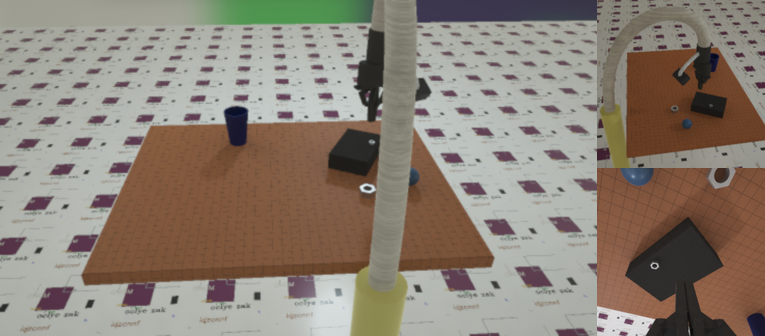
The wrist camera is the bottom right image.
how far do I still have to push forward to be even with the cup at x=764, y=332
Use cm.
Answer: Roughly 8.6 cm ahead of the tips.
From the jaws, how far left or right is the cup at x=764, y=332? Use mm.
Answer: Something like 222 mm right.
